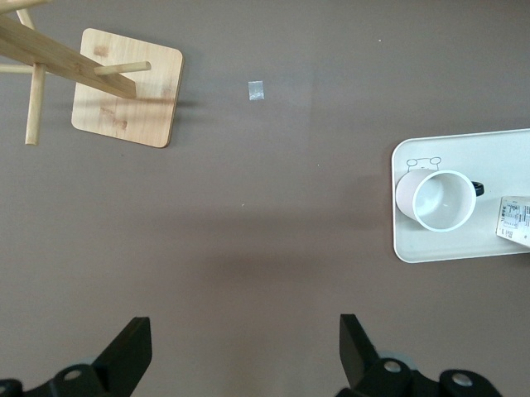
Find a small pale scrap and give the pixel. (257, 90)
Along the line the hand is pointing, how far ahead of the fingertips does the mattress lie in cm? not visible
